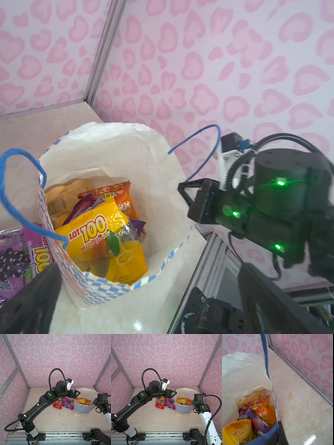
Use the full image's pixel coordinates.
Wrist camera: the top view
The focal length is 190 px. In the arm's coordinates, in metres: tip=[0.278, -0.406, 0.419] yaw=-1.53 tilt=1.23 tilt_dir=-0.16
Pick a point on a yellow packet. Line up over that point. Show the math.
Yellow packet: at (102, 240)
Spot straight below the gripper: (44, 324)
Gap right in the picture ≈ 0.042 m
Gap up in the picture ≈ 0.105 m
Picture right, in the arm's axes = (cos(yaw), sin(yaw)) = (cos(-1.53), sin(-1.53)) = (0.041, -0.999)
Picture up, in the arm's axes = (-sin(yaw), cos(yaw)) = (0.999, 0.041)
Move = gap right · picture right + gap up · picture up = 0.042 · (0.041, -0.999) + 0.105 · (0.999, 0.041) = (0.107, -0.038) m
New position = tip + move = (0.278, -0.406) + (0.107, -0.038) = (0.385, -0.444) m
Length of the move = √(0.107² + (-0.038)²) = 0.114 m
Lined up before moving (within 0.02 m)? 0.114 ≥ 0.02, so no
